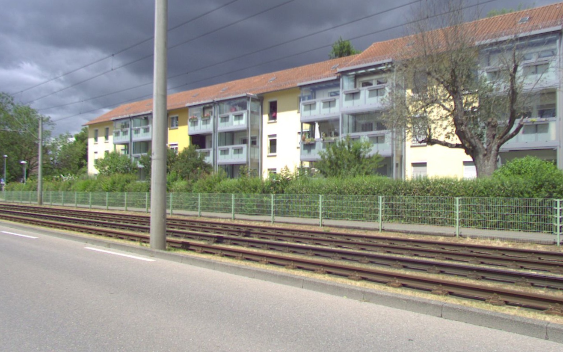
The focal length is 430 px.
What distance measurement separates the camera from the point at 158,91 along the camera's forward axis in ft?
32.8

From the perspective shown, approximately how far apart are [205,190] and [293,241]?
41.5 ft

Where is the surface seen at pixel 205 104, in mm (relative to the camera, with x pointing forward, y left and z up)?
(36226, 6418, 5845)

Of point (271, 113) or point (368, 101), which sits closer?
point (368, 101)

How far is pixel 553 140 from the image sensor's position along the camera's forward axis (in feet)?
60.4

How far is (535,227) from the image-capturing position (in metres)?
12.7

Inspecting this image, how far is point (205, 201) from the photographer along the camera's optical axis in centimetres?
2385

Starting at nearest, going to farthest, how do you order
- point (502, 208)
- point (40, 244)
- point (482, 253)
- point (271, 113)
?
point (482, 253)
point (40, 244)
point (502, 208)
point (271, 113)

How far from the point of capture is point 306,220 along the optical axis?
58.4 ft

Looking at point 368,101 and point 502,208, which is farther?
point 368,101

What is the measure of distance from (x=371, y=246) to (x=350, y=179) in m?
7.20

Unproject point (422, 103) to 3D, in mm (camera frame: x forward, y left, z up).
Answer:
(16663, -5551, 2777)

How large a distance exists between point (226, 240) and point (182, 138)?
99.6 ft

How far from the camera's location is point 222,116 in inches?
1355

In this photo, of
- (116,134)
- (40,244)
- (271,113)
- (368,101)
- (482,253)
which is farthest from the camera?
(116,134)

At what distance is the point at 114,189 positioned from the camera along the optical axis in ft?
103

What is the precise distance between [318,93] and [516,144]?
48.5ft

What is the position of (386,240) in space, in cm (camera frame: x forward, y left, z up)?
(1198, -296, -178)

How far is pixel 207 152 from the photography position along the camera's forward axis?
35520 mm

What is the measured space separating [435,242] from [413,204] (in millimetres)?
4495

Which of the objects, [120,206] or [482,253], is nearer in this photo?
[482,253]

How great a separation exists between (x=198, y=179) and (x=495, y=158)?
1599cm

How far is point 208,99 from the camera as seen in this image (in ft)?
128
